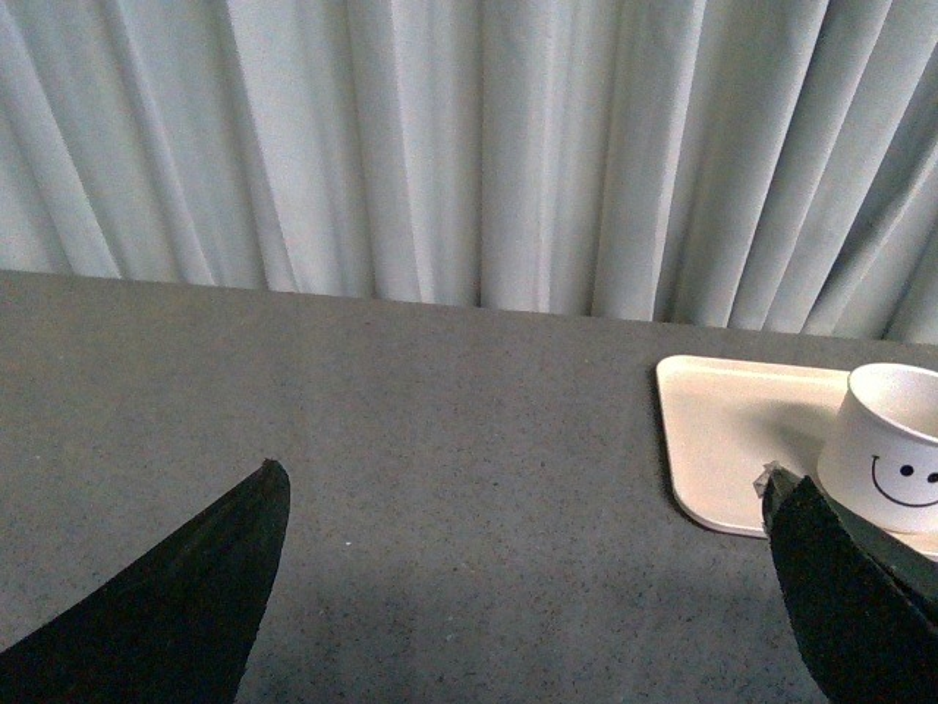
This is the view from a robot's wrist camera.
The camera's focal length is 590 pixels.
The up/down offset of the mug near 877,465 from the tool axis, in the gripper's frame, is 173 mm down.
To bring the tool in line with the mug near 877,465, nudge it right.
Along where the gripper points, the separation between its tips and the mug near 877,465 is 209 mm.
